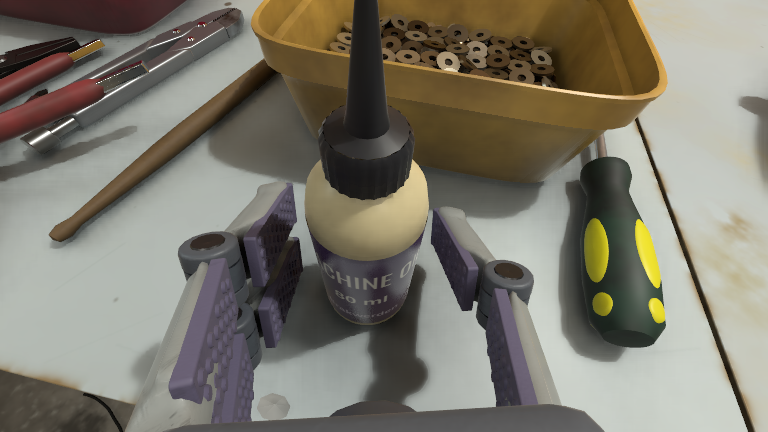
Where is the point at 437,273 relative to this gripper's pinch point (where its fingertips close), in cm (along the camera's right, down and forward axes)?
(3.5, 1.8, 3.5)

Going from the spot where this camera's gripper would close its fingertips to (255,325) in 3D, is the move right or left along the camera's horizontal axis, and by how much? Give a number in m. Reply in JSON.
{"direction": "left", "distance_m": 0.034}

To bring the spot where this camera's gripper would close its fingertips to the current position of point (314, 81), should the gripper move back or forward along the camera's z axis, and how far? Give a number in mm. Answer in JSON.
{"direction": "forward", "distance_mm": 27}

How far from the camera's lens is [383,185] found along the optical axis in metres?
0.08

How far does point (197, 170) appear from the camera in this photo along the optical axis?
19.9 centimetres

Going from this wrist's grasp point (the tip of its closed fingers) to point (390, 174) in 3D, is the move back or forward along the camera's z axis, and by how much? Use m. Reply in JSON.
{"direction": "back", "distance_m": 0.055}

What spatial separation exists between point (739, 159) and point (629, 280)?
0.18m

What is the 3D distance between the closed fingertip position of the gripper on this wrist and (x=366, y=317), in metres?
0.03

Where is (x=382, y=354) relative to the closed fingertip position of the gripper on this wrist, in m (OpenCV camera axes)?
(0.007, 0.050, 0.011)

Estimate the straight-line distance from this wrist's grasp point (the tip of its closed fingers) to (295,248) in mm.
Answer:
33

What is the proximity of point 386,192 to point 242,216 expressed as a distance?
53 mm

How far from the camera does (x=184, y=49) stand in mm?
254

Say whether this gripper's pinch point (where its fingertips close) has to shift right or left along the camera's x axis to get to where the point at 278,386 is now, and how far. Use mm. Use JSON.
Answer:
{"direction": "left", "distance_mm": 37}

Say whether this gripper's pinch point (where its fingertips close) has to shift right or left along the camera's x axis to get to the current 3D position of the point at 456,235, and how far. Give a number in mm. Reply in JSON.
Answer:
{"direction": "right", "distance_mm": 34}

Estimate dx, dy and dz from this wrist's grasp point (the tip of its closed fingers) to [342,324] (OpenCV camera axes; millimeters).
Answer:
(-12, 38, 18)

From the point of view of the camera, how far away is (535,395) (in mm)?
63

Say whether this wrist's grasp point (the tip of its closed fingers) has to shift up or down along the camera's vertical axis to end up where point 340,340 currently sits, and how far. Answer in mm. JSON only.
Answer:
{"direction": "down", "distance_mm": 44}

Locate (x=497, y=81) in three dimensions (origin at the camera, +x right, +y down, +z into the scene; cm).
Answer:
(4.8, -5.7, 13.6)

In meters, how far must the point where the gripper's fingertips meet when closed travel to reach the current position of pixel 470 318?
0.07

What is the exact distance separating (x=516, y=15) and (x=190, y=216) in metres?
0.27
